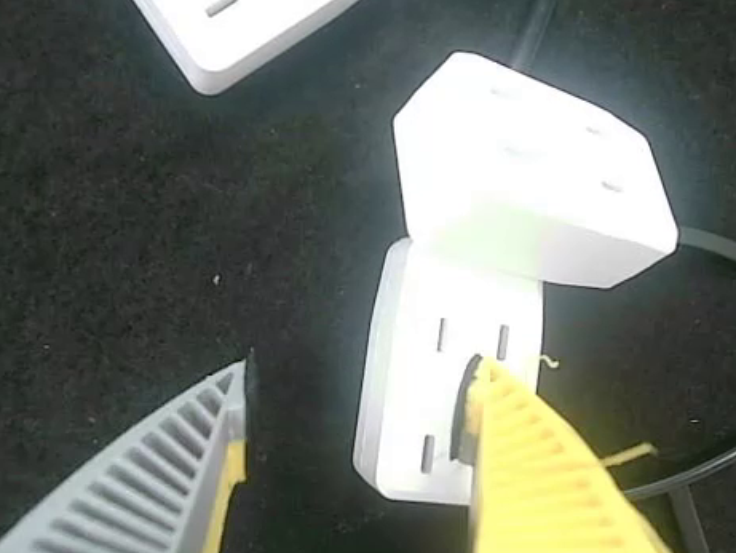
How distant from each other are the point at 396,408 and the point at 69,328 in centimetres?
6.6

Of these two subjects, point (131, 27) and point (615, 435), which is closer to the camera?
point (131, 27)

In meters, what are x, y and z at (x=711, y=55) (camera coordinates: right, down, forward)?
(0.080, -0.052, 0.176)

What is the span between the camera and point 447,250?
5.17 inches

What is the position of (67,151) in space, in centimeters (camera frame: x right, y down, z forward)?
(-5.9, -2.5, 14.1)

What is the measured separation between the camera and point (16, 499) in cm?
13.7

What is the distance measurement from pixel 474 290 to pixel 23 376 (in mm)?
88

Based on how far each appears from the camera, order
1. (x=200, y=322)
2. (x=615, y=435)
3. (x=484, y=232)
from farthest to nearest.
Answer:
(x=615, y=435)
(x=200, y=322)
(x=484, y=232)

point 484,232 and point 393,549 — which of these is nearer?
point 484,232

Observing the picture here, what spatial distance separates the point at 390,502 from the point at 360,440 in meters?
0.021

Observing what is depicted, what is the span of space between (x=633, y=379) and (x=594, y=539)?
0.081 metres

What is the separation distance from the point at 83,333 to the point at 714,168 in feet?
0.479

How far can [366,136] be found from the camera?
156mm

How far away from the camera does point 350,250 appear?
0.505 ft

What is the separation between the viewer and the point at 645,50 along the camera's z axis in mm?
171

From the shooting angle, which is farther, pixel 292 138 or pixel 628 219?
pixel 292 138

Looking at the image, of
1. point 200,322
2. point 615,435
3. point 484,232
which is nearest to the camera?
point 484,232

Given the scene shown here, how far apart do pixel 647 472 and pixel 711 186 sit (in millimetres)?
68

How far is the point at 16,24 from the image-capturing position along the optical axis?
140 millimetres

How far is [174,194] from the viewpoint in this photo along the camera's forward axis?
0.478 ft

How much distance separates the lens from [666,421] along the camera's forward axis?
0.559ft

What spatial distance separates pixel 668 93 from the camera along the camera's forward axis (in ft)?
0.568

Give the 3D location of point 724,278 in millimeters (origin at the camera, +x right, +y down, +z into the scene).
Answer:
(83, 1, 175)
